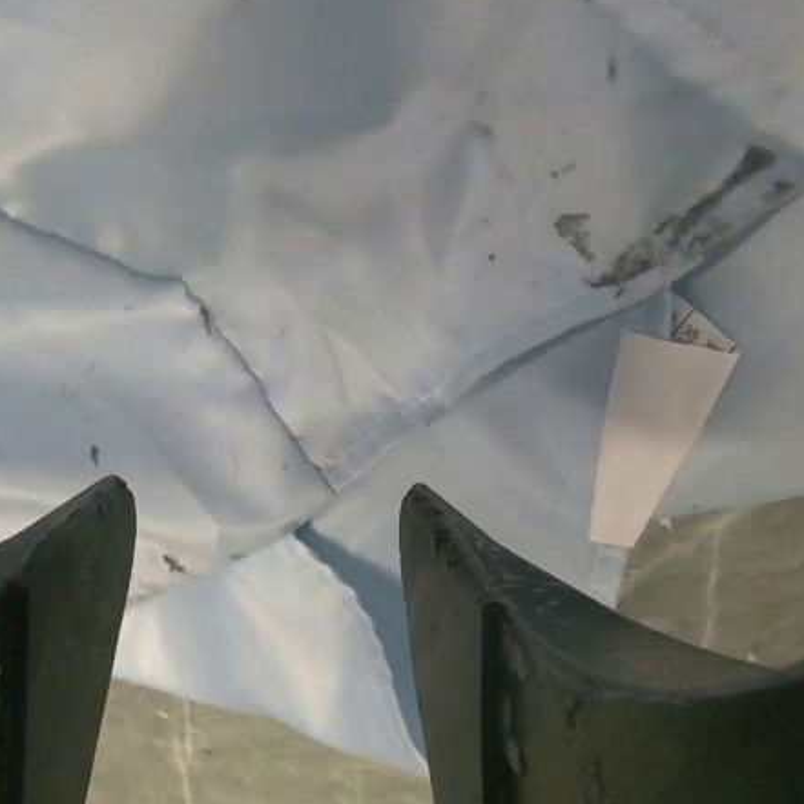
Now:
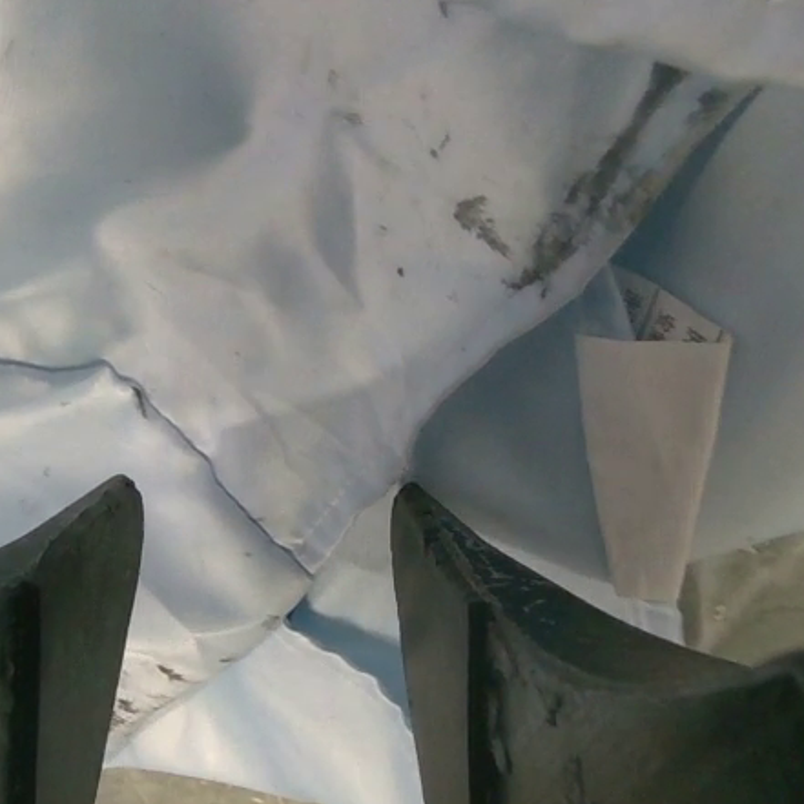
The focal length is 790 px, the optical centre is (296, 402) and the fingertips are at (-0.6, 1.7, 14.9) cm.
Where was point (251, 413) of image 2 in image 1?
[318, 346]
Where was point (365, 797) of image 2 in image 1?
[313, 707]
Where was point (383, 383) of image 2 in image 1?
[444, 342]
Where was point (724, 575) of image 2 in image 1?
[646, 544]
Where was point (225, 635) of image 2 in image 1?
[244, 532]
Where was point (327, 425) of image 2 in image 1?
[380, 368]
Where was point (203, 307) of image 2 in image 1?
[297, 251]
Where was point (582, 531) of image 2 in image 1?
[580, 473]
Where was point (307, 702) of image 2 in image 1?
[280, 609]
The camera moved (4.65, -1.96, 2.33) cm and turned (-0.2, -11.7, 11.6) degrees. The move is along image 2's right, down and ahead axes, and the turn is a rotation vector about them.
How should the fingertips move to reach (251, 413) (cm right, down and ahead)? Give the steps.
Match in image 1: (318, 346)
Lens distortion: small
Corrected for the turn = (318, 346) rotated by (0.2, 11.7, -11.6) degrees = (469, 322)
Disparity in x = 469 - 251 = 218 px
Pixels from centre = 469 - 296 = 173 px
Depth = (focal length * move right - pixels from centre * move ahead) / disparity = (790 * 4.65 - 173 * 2.33) / 218 = (3673.5 - 403.09) / 218 = 3270.41 / 218 = 15.0 cm
Right of the camera = (x - centre x) * depth / focal length = (251 - 296) * 15.0 / 790 = -0.9 cm
Down from the camera = (y - centre y) * depth / focal length = (413 - 402) * 15.0 / 790 = 0.2 cm
From the fingertips = (right, down, depth) - fingertips = (-0.9, 0.2, 15.0) - (-0.6, 1.7, 14.9) = (-0.3, -1.5, 0.1) cm
Between the fingers? maybe
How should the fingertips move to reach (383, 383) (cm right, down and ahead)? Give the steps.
Match in image 1: (444, 342)
Lens distortion: small
Corrected for the turn = (444, 342) rotated by (0.2, 11.7, -11.6) degrees = (602, 288)
Disparity in x = 602 - 383 = 219 px
Pixels from centre = 602 - 296 = 306 px
Depth = (focal length * move right - pixels from centre * move ahead) / disparity = (790 * 4.65 - 306 * 2.33) / 219 = (3673.5 - 712.98) / 219 = 2960.52 / 219 = 13.5 cm
Right of the camera = (x - centre x) * depth / focal length = (383 - 296) * 13.5 / 790 = 1.5 cm
Down from the camera = (y - centre y) * depth / focal length = (383 - 402) * 13.5 / 790 = -0.3 cm
From the fingertips = (right, down, depth) - fingertips = (1.5, -0.3, 13.5) - (-0.6, 1.7, 14.9) = (2.1, -2.0, -1.4) cm
Between the fingers? no
